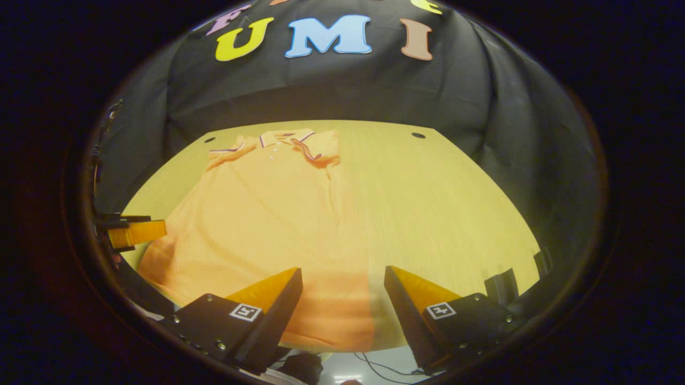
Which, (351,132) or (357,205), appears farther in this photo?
(351,132)

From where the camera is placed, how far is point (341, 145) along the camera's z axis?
442mm

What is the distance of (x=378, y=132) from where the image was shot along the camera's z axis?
0.530 m

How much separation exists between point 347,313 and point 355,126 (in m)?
0.602

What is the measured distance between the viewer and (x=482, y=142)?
0.569 m

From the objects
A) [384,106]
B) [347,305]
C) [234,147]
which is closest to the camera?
[347,305]

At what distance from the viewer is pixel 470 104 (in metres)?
0.491

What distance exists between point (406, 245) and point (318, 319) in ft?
0.519

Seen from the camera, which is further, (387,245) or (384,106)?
(384,106)

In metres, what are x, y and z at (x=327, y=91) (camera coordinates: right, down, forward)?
(-0.060, -0.472, 0.558)

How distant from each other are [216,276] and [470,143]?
97.1cm

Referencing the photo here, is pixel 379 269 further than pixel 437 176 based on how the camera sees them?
No

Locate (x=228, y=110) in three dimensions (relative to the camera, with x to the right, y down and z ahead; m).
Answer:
(-0.525, -0.449, 0.556)

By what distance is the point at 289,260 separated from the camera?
19.7cm

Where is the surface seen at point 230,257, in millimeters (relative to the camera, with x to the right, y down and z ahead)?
(-153, 94, 185)

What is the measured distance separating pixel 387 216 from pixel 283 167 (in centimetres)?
24.3

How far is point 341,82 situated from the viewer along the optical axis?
0.531 metres

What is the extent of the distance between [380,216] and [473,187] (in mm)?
262

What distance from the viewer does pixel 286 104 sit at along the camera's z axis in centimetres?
58.5

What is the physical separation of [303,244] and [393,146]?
1.239 ft

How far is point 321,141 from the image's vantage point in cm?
44.8

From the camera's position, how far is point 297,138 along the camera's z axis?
459mm

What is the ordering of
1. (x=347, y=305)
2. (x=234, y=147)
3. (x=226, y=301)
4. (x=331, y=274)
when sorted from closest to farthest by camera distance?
(x=226, y=301), (x=347, y=305), (x=331, y=274), (x=234, y=147)
